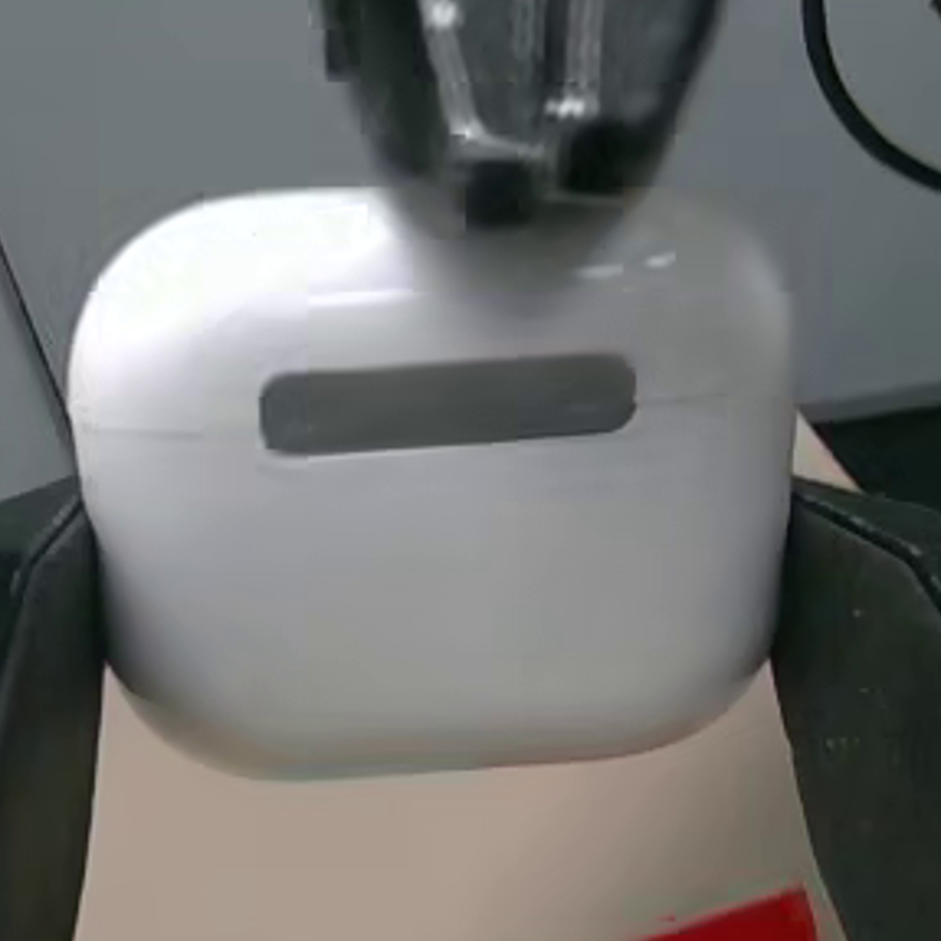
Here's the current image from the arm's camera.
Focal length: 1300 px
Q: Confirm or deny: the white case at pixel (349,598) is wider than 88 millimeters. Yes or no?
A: no
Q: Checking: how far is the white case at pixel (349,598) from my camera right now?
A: 8.9 centimeters
